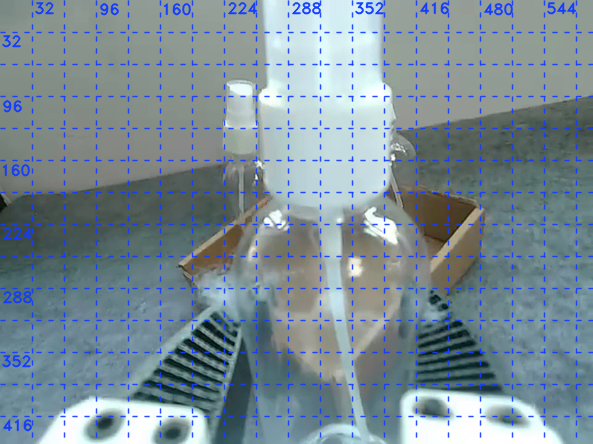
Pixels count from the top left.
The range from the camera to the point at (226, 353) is 4 inches.
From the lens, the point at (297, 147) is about 3 inches away.
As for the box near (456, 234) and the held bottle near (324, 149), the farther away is the box.
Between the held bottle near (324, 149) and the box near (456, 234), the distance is 8 inches.
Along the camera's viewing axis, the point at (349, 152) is 3 inches out.
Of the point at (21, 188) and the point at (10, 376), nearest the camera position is the point at (10, 376).
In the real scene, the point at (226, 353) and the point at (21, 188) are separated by 23 inches, point to point.
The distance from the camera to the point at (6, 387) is 12 inches.
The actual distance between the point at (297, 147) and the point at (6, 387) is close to 14 inches.
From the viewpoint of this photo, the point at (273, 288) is 3 inches away.
